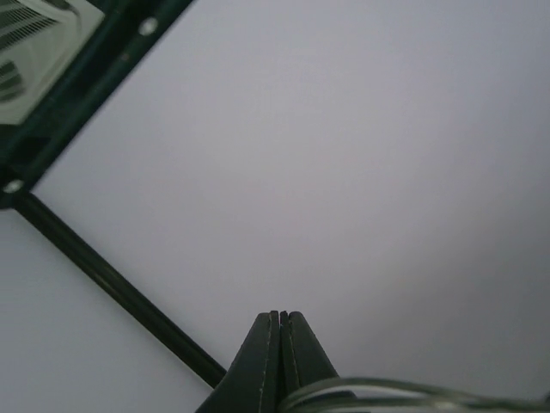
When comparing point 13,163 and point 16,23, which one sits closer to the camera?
point 16,23

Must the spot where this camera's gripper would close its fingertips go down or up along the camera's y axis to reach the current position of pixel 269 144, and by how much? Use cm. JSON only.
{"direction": "up", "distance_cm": 14.7}

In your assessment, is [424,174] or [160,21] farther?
[160,21]

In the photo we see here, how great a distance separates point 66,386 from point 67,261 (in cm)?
23.6

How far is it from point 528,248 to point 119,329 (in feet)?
2.397

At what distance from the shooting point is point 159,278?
63.3 cm

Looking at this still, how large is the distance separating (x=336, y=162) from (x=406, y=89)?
0.538 feet

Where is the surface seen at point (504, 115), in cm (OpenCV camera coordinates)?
(37.6, -15.5, 55.3)

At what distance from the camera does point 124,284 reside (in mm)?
628

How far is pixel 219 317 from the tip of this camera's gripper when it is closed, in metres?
0.583

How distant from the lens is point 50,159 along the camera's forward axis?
120.06 inches

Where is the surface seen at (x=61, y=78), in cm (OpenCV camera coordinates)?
(-152.9, -91.9, 234.3)

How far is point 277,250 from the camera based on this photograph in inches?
24.07

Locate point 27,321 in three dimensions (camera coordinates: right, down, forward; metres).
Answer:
(-0.348, 0.155, 0.461)

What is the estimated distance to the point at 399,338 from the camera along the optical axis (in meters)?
0.630

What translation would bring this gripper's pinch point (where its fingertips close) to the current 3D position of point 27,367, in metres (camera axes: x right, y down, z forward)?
(-0.316, 0.165, 0.325)

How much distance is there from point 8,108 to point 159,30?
114.8 centimetres

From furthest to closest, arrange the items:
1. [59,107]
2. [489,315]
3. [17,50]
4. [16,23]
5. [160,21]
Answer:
[59,107]
[160,21]
[17,50]
[16,23]
[489,315]

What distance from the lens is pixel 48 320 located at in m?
0.487

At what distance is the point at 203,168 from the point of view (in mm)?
592

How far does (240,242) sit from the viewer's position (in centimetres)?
61.2

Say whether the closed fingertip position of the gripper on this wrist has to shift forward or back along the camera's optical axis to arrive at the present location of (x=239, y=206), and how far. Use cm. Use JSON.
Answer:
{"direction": "forward", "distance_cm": 50.5}

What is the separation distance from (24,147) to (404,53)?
3412mm

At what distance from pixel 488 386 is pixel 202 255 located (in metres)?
0.601

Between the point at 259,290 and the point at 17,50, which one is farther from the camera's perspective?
the point at 17,50

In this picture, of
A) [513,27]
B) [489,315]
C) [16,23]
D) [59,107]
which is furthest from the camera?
[59,107]

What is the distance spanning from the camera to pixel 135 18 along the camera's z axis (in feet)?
7.814
